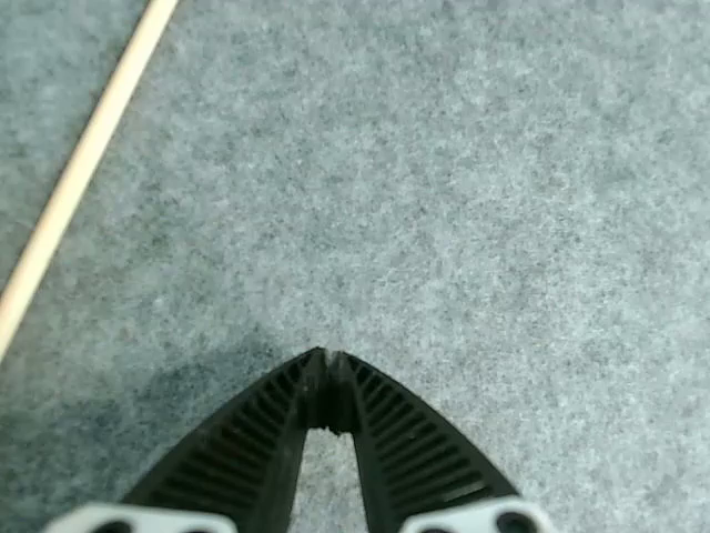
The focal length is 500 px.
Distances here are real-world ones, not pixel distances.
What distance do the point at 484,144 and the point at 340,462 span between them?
107 millimetres

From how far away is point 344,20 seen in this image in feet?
0.52

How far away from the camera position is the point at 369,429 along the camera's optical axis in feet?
0.32

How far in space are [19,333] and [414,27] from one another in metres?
0.14

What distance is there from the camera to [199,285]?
134mm

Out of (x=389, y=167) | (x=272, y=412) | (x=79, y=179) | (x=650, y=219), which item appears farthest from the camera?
(x=650, y=219)

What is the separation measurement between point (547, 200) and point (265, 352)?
4.04 inches

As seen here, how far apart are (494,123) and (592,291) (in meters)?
0.06

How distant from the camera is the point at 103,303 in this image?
12.8 centimetres

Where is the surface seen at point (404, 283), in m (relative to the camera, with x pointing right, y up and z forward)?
(0.011, -0.005, 0.149)

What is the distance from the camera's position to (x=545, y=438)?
0.495ft

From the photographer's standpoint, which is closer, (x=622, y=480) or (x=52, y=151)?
(x=52, y=151)

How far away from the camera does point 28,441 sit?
119 millimetres

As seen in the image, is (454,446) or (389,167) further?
(389,167)

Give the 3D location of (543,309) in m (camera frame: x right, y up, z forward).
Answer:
(0.055, -0.013, 0.158)

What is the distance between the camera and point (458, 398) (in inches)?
5.76

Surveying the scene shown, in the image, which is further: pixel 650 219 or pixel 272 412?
pixel 650 219

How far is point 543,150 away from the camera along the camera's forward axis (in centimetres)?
16.9

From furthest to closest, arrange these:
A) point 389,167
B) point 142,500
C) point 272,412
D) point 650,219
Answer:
point 650,219, point 389,167, point 272,412, point 142,500

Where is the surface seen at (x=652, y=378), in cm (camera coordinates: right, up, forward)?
(9.3, -3.6, 16.4)

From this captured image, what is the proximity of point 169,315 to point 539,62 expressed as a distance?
14.6 centimetres

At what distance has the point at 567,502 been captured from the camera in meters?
0.15

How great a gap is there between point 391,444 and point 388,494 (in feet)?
0.04
